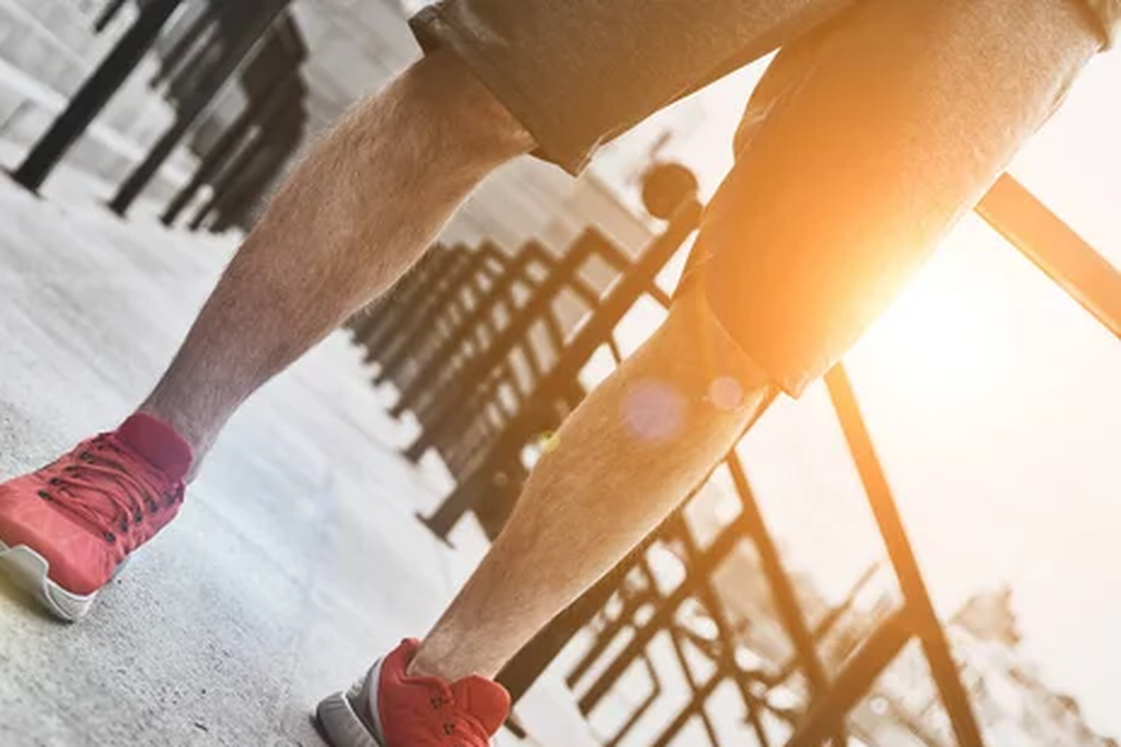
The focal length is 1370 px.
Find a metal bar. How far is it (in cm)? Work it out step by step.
Pixel: (568, 363)
Edge pixels: (436, 533), (699, 204)
Size in the image = sqrt((699 - 436)**2 + (533 - 204)**2) = 421 px
Real size ~ 81.7 cm
Depth = focal length * real size / size in the image = 1370 * 81.7 / 421 = 265.9 cm
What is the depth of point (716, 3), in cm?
123.1
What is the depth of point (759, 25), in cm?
124.4
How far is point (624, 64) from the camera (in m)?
1.232
